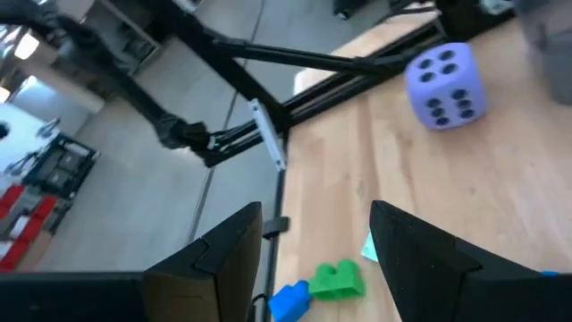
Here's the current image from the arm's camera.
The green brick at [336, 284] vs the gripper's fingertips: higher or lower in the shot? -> lower
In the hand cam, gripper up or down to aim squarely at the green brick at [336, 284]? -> down
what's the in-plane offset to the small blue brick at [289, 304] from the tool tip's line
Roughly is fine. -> 1 centimetre to the left; 25 centimetres down
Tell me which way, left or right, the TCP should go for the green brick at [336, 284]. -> right
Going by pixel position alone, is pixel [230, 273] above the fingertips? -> no
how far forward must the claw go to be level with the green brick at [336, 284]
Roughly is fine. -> 17 centimetres
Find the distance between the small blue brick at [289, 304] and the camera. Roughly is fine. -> 37 centimetres
